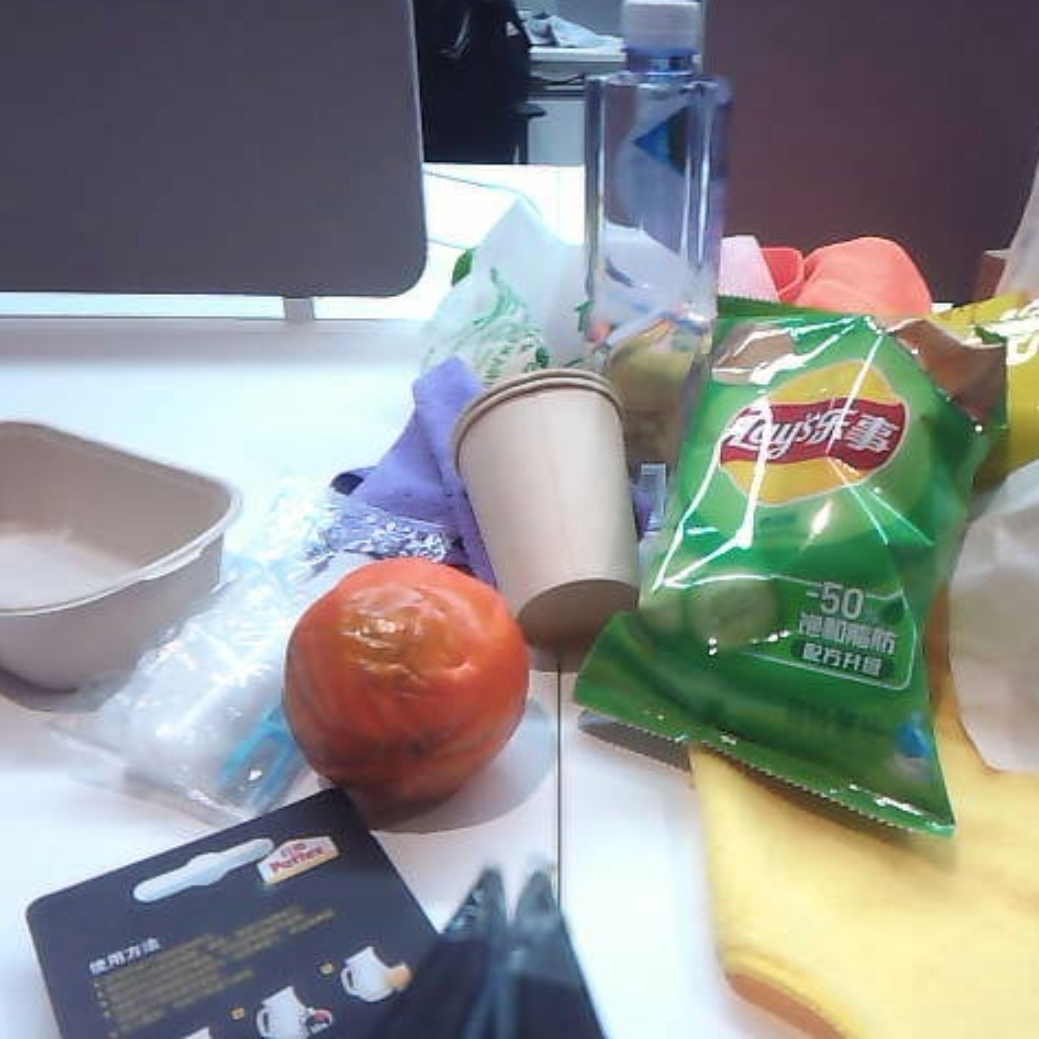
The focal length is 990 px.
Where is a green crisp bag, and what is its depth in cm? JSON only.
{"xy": [842, 433], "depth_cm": 33.7}
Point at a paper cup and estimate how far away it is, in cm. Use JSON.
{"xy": [539, 447], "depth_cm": 39.6}
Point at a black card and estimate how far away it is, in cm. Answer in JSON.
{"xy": [299, 930], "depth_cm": 27.0}
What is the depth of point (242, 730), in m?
0.327
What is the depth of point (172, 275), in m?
0.710
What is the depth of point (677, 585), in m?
0.327
